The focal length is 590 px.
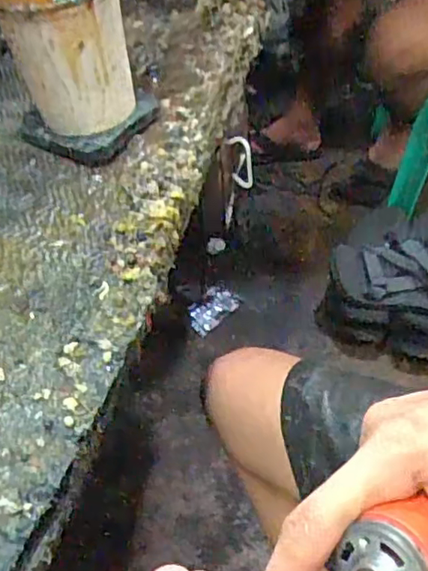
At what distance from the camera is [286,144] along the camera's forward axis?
4.931 feet

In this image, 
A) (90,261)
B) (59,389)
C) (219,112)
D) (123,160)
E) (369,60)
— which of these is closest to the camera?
(59,389)

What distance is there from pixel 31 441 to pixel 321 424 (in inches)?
10.39

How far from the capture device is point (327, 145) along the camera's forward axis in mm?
1524

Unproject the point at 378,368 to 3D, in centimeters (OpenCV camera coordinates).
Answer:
(31.8, 15.9, 112.0)

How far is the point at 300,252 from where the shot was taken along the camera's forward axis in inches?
52.04

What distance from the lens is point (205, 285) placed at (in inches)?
48.27

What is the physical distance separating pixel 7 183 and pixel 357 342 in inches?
30.48

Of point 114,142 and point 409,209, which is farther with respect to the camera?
point 409,209

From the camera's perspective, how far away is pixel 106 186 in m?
0.466

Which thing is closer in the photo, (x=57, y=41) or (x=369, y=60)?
(x=57, y=41)

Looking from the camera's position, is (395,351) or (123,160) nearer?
(123,160)

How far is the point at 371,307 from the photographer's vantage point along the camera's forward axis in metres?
1.059

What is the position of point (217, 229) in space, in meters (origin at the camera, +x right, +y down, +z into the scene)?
(0.009, -0.116, 1.260)

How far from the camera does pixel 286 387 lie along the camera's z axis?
532 millimetres

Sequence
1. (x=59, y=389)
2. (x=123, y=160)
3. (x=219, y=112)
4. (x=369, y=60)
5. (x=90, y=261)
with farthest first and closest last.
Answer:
(x=369, y=60) > (x=219, y=112) > (x=123, y=160) > (x=90, y=261) > (x=59, y=389)

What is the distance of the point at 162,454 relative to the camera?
954 mm

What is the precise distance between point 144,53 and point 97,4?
0.602 ft

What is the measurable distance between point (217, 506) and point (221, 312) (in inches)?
16.08

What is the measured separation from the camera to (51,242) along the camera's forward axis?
42.6cm

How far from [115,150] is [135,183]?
41mm

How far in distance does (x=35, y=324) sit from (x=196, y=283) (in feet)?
2.785

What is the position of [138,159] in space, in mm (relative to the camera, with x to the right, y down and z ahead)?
(-60, -99, 484)
